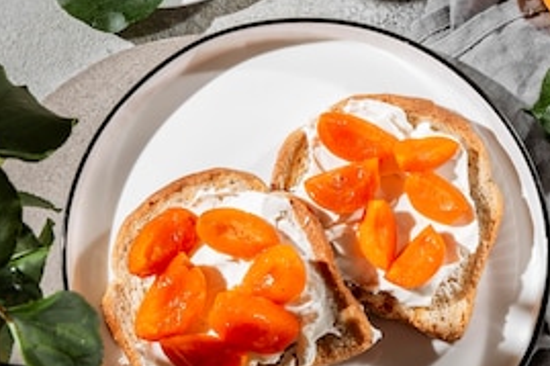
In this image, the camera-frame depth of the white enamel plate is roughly 91.7 cm.
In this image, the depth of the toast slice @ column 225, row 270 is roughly 85.7 cm.
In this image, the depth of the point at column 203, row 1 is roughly 95.0 cm.
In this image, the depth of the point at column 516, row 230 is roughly 90.8 cm.
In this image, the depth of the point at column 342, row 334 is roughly 88.4 cm.
